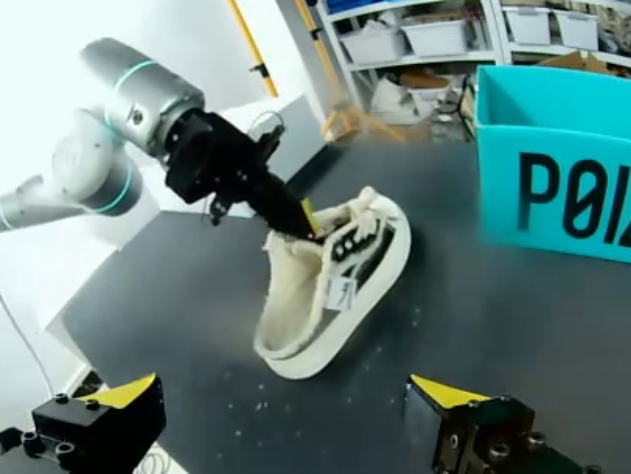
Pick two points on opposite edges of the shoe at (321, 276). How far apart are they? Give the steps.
True size ≈ 13.6 cm
Endpoints: (269, 234), (367, 313)
Size in the image = √((367 - 269)² + (313 - 234)²) = 126 px
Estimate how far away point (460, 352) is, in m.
0.276
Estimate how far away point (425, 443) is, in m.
0.084
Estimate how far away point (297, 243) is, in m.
0.344
